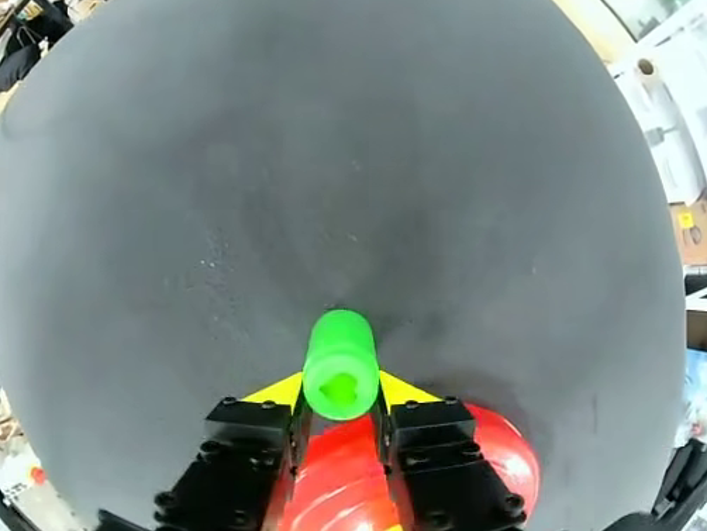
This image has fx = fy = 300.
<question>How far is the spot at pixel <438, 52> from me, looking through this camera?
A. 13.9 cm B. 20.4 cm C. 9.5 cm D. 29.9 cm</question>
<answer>A. 13.9 cm</answer>
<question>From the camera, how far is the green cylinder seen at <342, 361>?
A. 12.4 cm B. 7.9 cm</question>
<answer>B. 7.9 cm</answer>
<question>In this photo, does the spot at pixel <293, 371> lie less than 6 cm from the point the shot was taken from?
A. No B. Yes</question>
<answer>A. No</answer>
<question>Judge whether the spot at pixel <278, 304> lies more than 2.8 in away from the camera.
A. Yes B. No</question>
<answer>A. Yes</answer>
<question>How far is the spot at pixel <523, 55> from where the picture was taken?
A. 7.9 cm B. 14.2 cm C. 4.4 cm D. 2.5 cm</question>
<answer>B. 14.2 cm</answer>
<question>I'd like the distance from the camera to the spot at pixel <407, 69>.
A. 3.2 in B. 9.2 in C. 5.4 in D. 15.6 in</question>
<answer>C. 5.4 in</answer>
